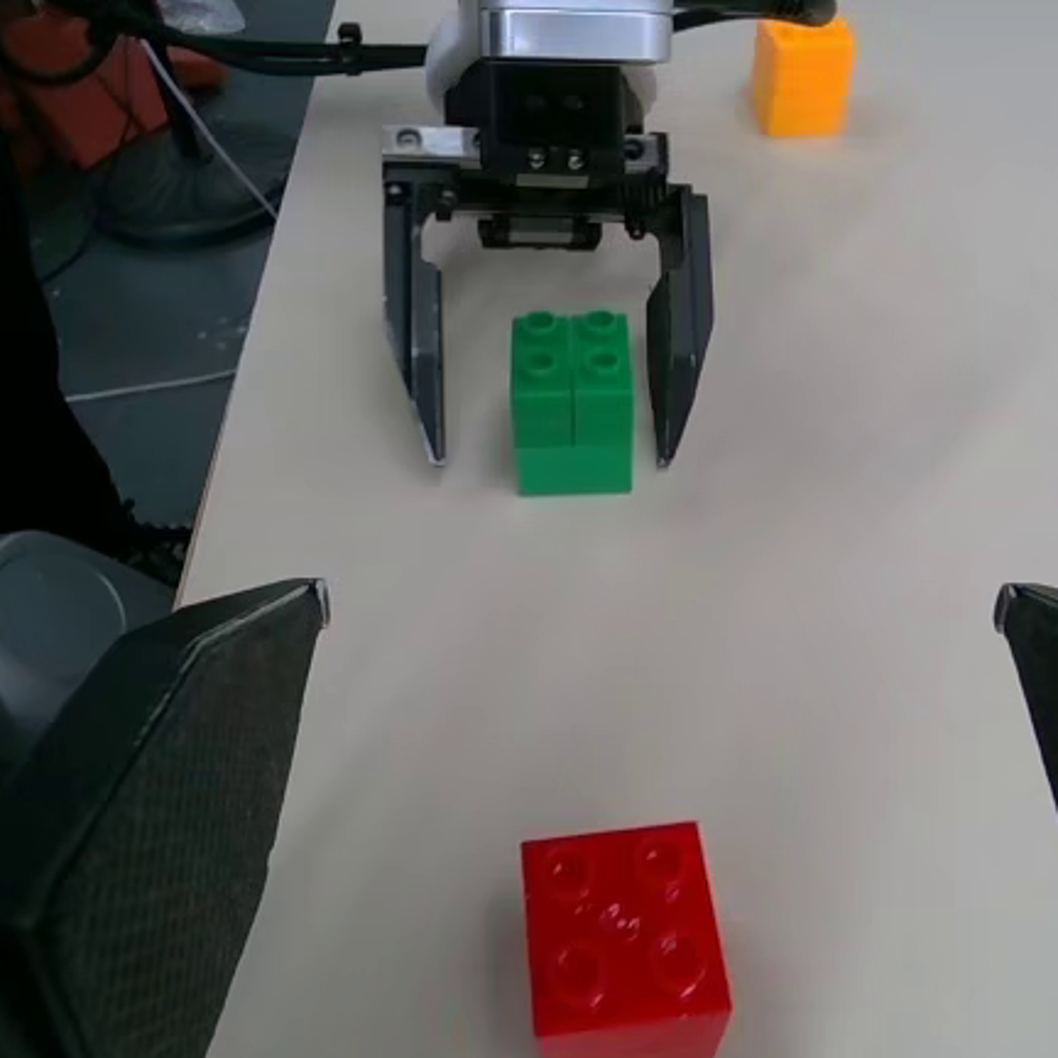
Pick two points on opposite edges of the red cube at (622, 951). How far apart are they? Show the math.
True size: about 3.0 cm
Edges: (526, 964), (721, 939)
Size in pixels = sqrt((721 - 526)^2 + (964 - 939)^2) = 197 px
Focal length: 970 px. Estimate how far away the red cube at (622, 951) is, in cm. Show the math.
Depth = focal length * true size / size in pixels = 970 * 3.0 / 197 = 14.8 cm
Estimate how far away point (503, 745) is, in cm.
21.0
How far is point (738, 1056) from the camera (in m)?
0.171
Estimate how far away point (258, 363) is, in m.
0.289
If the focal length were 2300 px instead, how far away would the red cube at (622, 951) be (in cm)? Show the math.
Depth = focal length * true size / size in pixels = 2300 * 3.0 / 197 = 35.0 cm
